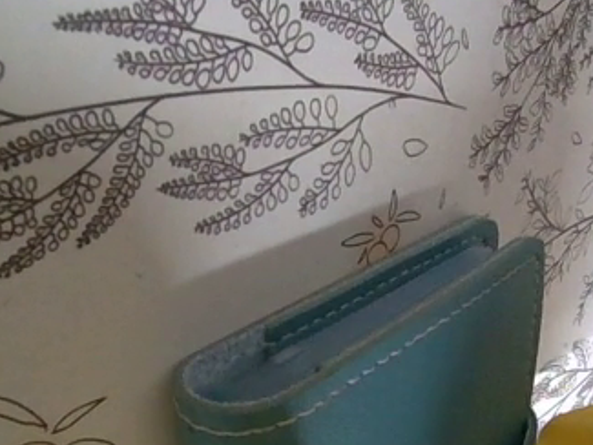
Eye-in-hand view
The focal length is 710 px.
distance from camera to the wallet at (418, 378) (cm) = 10.4
point-to-point distance the wallet at (418, 378)–the surface at (260, 61) (cm) = 5.1
the surface at (260, 61) observed depth (cm) = 9.1
the surface at (199, 148) camera depth (cm) = 8.8
lens-to-surface at (11, 57) distance (cm) = 6.9
the surface at (526, 402) observed depth (cm) = 13.9
depth at the surface at (90, 416) (cm) = 8.6
